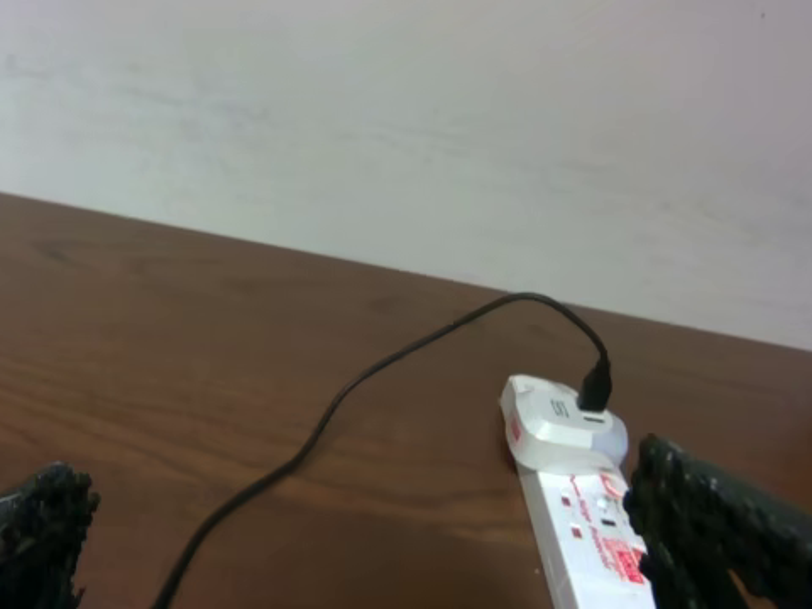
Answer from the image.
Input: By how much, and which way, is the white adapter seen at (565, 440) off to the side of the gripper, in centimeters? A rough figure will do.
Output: Around 14cm to the right.
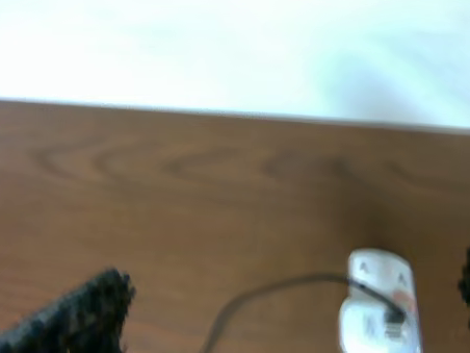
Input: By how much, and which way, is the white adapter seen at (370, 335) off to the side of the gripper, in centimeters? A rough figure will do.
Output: Around 8cm to the right.
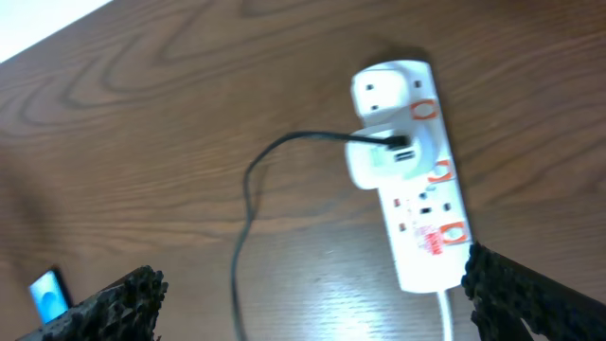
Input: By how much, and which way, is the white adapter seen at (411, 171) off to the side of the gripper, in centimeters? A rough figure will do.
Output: Around 9cm to the right.
